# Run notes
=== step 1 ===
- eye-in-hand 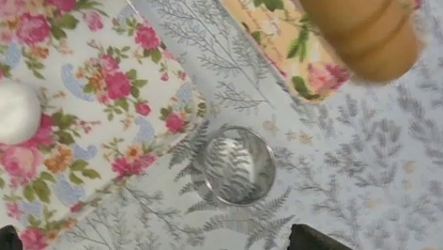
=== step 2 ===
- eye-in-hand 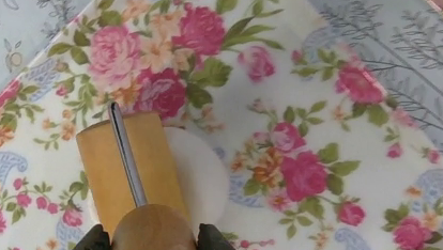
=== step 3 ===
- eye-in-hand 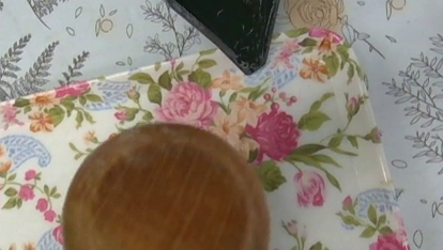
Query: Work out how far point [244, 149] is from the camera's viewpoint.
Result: ~24.7 cm
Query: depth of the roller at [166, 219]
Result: ~7.4 cm
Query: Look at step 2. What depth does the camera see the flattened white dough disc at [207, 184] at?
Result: ~24.2 cm
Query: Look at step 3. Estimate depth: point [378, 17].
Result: ~26.6 cm
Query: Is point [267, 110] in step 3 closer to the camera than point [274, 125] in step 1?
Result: yes
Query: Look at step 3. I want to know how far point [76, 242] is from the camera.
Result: ~7.3 cm
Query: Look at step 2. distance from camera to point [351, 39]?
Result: ~24.7 cm
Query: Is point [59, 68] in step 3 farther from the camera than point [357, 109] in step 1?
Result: no
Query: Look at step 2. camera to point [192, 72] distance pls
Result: ~25.0 cm
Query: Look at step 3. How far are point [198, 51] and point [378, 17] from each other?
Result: ~9.6 cm
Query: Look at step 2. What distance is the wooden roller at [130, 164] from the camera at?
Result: ~18.7 cm
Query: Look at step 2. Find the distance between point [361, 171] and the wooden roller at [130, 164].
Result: ~12.3 cm
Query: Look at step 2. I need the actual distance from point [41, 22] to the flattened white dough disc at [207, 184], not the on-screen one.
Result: ~13.1 cm
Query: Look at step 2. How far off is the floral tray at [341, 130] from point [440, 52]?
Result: ~5.8 cm
